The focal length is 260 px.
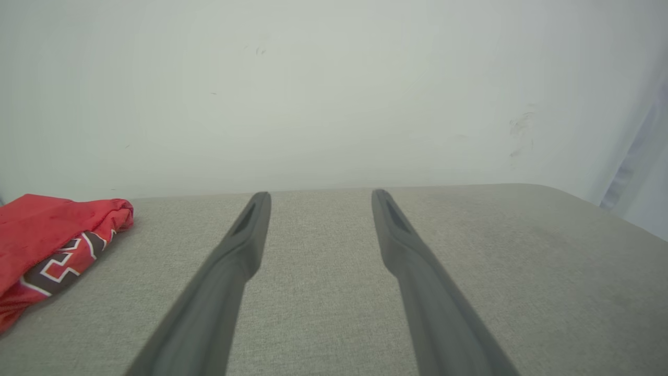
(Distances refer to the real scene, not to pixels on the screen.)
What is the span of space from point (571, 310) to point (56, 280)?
0.55 m

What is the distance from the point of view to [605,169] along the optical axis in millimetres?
895

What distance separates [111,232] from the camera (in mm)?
307

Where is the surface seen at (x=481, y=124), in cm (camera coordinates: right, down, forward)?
(42.6, -16.0, 72.0)

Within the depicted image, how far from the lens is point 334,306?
25.5 centimetres

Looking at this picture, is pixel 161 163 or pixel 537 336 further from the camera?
pixel 161 163

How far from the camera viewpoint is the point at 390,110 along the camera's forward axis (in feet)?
2.15

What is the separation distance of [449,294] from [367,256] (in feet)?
0.89

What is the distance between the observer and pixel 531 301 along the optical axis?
272 mm

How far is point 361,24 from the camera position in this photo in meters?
0.56

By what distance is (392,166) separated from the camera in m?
0.72

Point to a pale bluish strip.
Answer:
(636, 156)

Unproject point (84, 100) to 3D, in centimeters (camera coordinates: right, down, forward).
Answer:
(-53.4, -17.1, 52.4)

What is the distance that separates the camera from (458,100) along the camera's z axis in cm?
67.9

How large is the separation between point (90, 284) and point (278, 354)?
8.85 inches

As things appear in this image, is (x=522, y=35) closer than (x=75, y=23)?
No

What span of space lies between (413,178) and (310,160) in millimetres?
310
